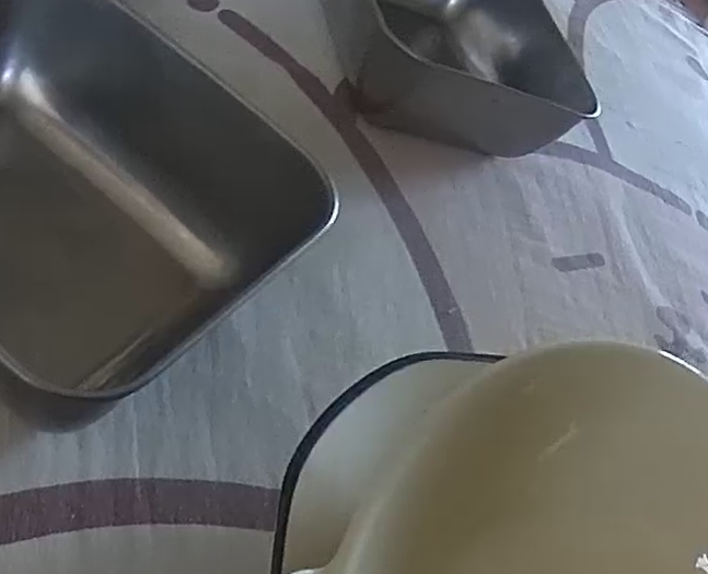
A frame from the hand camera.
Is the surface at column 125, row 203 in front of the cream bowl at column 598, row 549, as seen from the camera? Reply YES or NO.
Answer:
NO.
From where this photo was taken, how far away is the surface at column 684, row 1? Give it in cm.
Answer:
Roughly 261.7 cm.
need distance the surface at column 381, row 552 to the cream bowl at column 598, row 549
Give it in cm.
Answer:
Roughly 8.2 cm.
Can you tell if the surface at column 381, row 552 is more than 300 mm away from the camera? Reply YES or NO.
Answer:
NO.
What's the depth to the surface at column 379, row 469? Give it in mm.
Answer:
Roughly 169 mm.
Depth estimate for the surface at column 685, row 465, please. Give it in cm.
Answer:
Roughly 20.9 cm.
